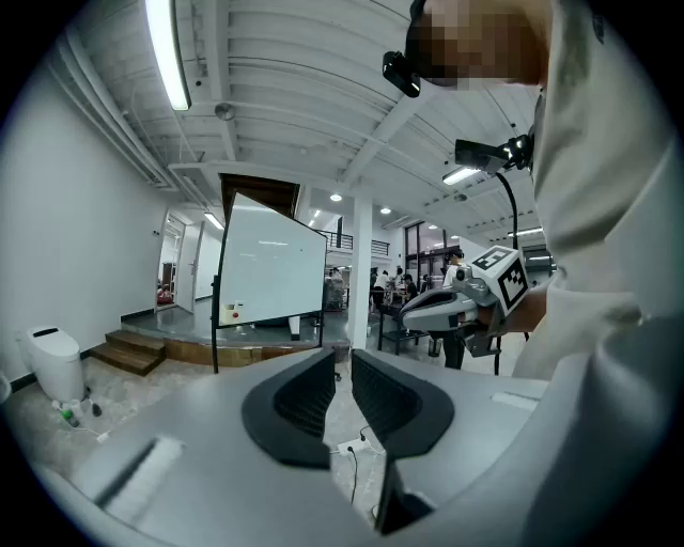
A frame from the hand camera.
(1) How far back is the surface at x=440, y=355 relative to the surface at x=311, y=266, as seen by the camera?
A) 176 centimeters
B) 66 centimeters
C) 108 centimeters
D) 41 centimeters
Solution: B
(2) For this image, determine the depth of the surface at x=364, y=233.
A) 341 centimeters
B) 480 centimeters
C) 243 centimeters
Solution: C
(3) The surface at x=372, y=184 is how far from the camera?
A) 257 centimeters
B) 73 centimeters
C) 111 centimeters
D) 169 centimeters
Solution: A
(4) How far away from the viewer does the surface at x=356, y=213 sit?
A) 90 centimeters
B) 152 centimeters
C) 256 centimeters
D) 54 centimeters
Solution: C
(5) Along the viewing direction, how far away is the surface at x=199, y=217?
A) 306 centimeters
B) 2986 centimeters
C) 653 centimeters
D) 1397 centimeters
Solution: A
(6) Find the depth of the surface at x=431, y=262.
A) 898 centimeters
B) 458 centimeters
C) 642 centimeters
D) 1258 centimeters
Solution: C
